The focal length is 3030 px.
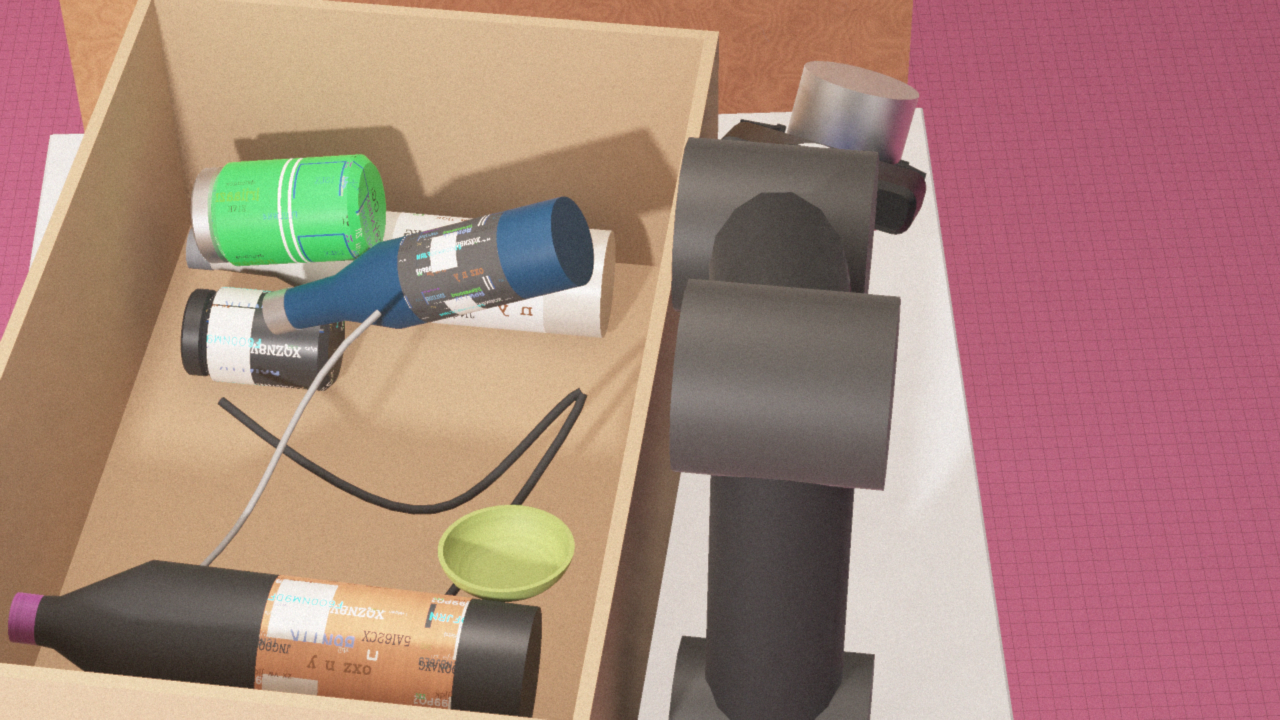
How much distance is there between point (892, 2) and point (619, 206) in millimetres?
414

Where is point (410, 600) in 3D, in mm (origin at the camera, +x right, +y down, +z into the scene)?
(-134, 141, 1770)

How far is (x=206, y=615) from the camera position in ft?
5.766

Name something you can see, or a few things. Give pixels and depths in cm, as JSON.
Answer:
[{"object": "bottle", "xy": [293, 637], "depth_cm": 175.1}]

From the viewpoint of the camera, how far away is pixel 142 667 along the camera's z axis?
175.9cm

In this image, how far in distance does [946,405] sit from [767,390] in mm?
548

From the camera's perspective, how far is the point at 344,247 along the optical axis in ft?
6.770

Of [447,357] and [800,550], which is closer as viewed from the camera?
[800,550]

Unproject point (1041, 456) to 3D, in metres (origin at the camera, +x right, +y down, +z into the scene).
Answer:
(0.385, 0.092, 2.900)

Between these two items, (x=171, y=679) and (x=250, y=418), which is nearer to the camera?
(x=171, y=679)

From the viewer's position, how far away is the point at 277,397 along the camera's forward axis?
2115 mm

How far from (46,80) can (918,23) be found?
0.960 metres

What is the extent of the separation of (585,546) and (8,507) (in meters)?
0.384

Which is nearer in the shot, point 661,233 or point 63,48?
point 661,233

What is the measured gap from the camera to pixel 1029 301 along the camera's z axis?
3.048 metres

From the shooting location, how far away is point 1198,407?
2.943 m

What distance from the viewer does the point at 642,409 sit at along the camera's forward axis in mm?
1804

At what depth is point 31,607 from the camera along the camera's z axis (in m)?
1.793
